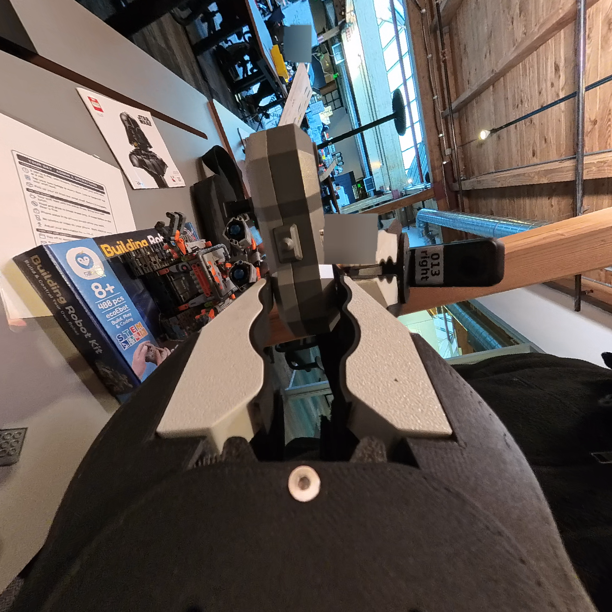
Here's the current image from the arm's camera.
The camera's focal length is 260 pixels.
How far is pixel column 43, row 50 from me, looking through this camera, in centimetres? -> 42.1
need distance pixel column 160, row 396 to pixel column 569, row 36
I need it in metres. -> 4.216
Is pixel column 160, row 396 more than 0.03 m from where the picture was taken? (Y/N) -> Y
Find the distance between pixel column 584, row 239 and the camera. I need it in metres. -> 0.930
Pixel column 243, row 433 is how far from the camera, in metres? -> 0.069
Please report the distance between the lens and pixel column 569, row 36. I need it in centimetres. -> 237.4
